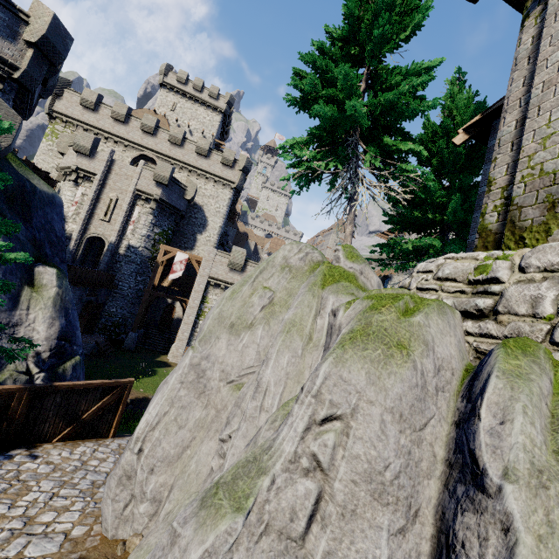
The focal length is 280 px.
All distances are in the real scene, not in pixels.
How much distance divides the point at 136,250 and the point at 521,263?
2889 cm

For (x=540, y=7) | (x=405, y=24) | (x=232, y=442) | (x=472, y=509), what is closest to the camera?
(x=472, y=509)

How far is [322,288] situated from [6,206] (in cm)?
1429

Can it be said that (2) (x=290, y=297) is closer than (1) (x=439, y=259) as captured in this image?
No

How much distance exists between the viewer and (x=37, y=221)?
13.5m

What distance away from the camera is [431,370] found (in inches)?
90.9

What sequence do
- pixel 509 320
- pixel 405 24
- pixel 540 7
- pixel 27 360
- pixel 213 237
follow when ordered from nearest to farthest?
pixel 509 320, pixel 540 7, pixel 405 24, pixel 27 360, pixel 213 237

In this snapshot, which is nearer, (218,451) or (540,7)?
(218,451)

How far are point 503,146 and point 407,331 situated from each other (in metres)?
3.84

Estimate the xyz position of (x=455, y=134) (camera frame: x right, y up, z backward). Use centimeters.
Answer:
(683, 561, -1085)

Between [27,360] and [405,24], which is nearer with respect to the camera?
[405,24]

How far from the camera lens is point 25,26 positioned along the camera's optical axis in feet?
42.9

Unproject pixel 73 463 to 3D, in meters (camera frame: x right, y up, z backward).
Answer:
(-5.11, -4.57, -6.94)

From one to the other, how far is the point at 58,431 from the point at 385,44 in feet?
50.0

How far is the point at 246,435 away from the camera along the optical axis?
12.1 ft

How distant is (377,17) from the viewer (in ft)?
27.6

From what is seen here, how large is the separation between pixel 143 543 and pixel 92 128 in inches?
1454

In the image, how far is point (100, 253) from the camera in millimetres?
29906

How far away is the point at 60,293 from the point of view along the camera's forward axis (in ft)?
41.6

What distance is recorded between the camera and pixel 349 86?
812 cm

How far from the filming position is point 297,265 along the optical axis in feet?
24.8

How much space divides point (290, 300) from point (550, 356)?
4.62 metres

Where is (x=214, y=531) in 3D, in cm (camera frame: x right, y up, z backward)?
(-38, -147, -163)
